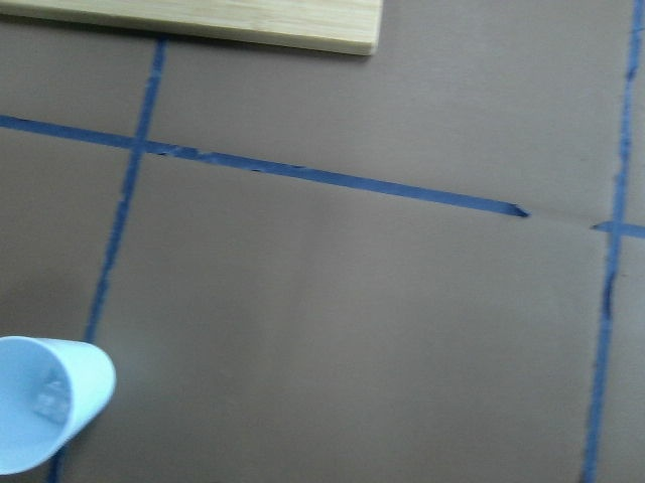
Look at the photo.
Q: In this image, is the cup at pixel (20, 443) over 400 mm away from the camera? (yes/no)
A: No.
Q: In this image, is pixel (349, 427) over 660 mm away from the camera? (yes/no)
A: No.
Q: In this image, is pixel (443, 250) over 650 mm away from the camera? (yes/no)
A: No.
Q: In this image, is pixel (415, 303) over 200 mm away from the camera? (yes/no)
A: Yes.
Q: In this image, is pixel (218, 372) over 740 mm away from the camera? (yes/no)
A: No.
